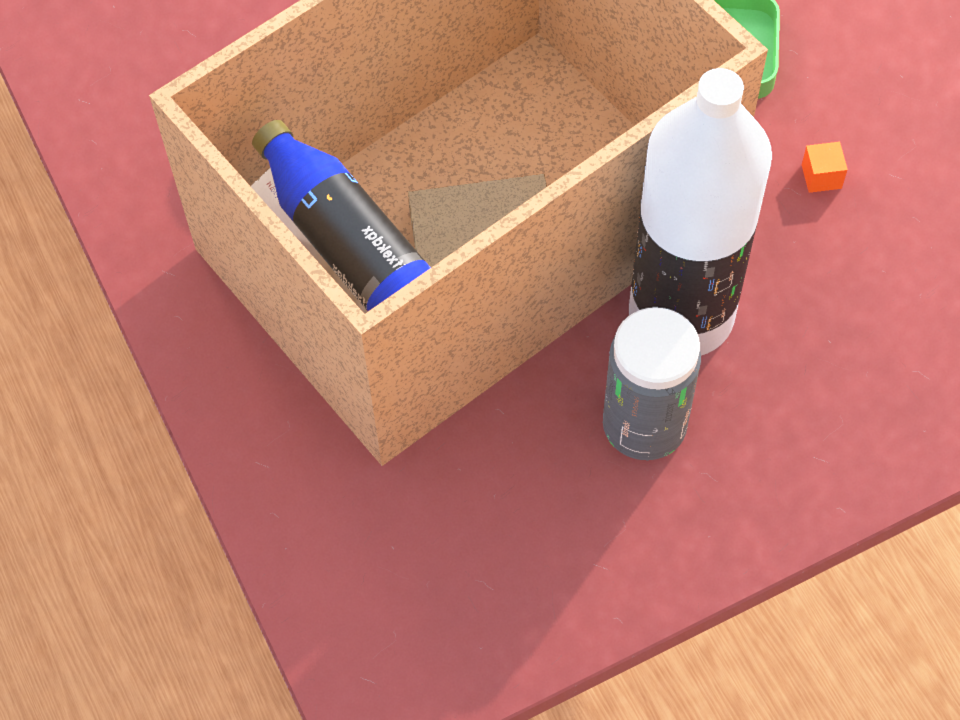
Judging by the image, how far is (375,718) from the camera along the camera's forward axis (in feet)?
4.343

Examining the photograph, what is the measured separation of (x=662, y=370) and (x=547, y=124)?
0.349m

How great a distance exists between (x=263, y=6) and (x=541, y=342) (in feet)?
1.428

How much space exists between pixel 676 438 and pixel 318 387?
0.951 feet

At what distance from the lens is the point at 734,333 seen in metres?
1.469

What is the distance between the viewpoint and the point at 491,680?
1.336m

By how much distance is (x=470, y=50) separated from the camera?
1554 millimetres

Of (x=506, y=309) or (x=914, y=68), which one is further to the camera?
(x=914, y=68)

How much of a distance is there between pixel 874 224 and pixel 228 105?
553mm

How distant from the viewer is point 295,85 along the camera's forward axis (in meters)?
1.415

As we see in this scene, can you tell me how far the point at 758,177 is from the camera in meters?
1.256

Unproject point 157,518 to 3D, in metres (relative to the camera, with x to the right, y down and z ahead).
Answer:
(-0.424, 0.208, 2.346)

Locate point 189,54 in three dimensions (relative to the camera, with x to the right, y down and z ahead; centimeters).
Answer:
(-26.2, -27.5, 160.9)

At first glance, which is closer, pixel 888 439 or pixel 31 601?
pixel 888 439

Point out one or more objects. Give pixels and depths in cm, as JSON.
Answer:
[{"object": "bottle", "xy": [338, 217], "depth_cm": 132.9}]

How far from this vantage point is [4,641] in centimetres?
227.1

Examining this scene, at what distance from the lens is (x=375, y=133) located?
5.082 ft

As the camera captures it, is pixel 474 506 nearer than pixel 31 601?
Yes
